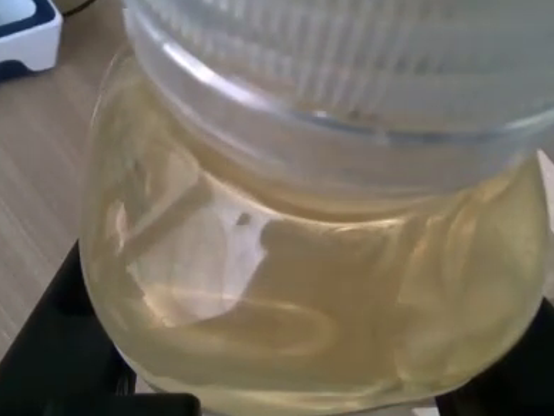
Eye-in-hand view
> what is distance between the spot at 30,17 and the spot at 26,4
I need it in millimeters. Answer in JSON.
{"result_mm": 14}
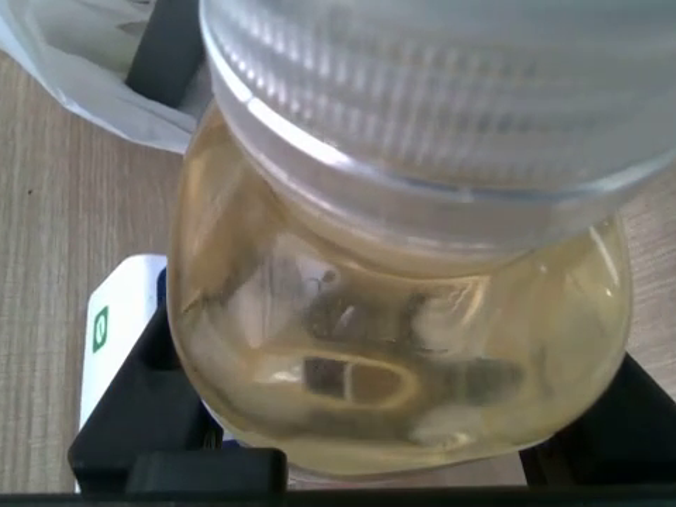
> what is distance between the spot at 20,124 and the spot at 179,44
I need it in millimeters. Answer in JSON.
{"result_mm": 99}
